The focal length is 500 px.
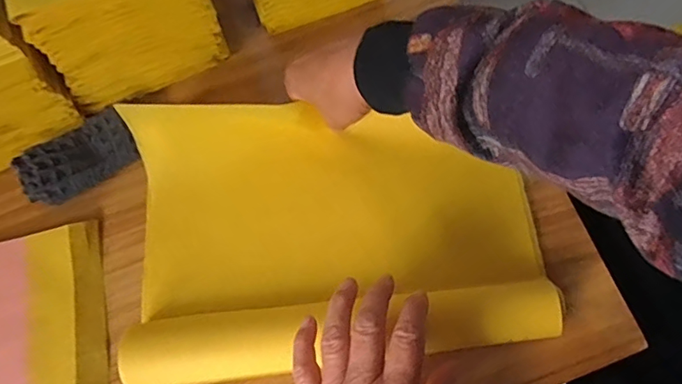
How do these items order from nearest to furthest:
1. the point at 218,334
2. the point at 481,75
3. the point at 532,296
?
the point at 481,75
the point at 532,296
the point at 218,334

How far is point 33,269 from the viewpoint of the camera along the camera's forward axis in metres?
0.43

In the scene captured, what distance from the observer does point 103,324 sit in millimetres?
425

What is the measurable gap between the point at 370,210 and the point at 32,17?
0.29 m

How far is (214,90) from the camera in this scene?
19.78 inches

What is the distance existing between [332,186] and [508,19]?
216mm

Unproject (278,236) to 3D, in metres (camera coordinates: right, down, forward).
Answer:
(-0.052, 0.038, 0.431)

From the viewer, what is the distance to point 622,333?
0.36 meters

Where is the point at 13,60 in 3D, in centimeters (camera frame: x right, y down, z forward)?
(-25.0, -10.1, 41.9)

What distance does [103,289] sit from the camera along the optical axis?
437 mm

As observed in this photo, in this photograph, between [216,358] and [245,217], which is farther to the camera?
[245,217]

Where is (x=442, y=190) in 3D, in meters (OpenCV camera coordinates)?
(0.086, -0.001, 0.412)

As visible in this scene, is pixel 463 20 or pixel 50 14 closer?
pixel 463 20

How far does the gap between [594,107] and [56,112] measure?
43.7cm

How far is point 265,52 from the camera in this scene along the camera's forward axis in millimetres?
511

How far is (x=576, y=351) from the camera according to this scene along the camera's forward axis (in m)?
0.37

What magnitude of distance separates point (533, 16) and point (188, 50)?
318 mm

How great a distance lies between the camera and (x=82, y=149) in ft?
1.52

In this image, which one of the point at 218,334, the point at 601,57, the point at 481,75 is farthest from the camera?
the point at 218,334

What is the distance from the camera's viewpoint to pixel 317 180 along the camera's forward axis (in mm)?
440

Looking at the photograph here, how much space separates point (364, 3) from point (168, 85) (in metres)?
0.20

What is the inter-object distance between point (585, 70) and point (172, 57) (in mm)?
366

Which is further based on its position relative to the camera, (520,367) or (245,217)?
(245,217)
